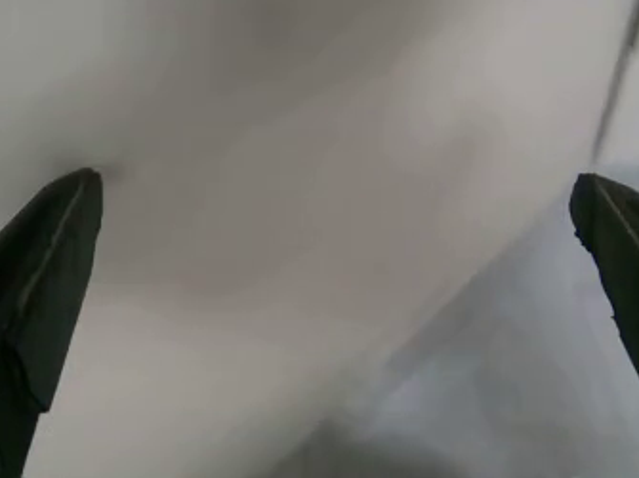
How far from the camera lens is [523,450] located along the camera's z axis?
56.1 cm

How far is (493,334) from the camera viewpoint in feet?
1.927

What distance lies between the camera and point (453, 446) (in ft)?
1.907

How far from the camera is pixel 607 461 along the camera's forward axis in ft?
1.764

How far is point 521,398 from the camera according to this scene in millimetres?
570

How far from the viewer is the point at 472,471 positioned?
22.55 inches

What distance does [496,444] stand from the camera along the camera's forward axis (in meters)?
0.569

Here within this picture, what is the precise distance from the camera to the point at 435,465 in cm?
58.4

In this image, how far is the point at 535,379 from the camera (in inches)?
22.42
